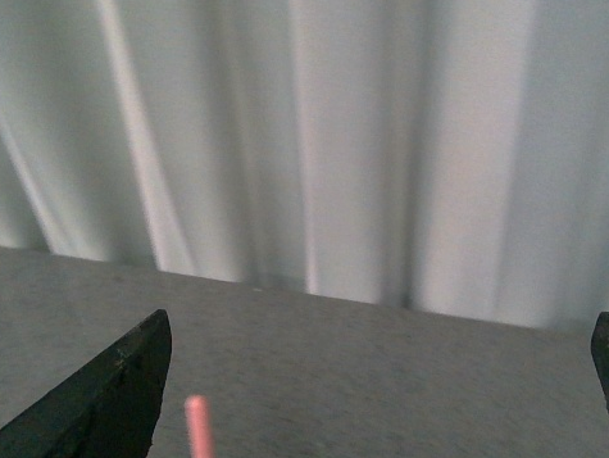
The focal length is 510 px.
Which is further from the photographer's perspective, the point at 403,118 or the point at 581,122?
the point at 403,118

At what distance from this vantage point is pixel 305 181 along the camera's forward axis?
0.49 metres

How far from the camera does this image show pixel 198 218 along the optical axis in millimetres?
565

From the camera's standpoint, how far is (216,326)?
0.55 meters

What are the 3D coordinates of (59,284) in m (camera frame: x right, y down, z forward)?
(-0.289, 0.065, 0.618)

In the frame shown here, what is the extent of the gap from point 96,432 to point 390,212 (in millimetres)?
461

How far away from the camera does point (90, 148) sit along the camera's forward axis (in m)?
0.57

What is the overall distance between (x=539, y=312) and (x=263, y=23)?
0.40m

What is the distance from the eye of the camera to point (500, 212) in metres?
0.44

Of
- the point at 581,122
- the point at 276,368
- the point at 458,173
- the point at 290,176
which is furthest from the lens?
the point at 290,176

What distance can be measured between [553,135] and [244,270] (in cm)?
37.4

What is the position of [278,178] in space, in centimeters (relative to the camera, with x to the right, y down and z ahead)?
(-2.8, -5.6, 56.7)

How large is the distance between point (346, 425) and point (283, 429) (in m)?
0.05

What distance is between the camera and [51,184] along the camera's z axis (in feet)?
1.93

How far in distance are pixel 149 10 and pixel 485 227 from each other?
0.35 meters

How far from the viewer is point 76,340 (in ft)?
1.78

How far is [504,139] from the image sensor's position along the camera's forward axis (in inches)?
15.80

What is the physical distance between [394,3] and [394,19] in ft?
0.04

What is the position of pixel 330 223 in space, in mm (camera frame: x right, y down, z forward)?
(26, -5, 512)

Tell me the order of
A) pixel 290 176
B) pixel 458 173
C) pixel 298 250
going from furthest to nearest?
pixel 298 250, pixel 290 176, pixel 458 173

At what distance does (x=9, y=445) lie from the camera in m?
0.07

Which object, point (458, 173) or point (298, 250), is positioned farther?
point (298, 250)

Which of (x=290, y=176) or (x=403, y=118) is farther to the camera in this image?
(x=290, y=176)
